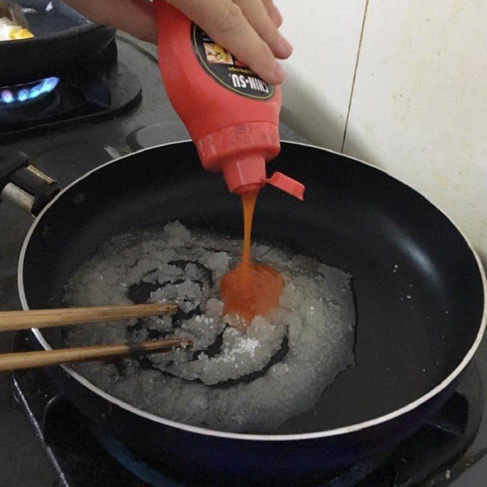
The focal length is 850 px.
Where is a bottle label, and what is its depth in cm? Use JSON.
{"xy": [228, 68], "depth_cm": 40.5}
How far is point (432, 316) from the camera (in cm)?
46.1
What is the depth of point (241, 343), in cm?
43.8
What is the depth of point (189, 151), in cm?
52.6
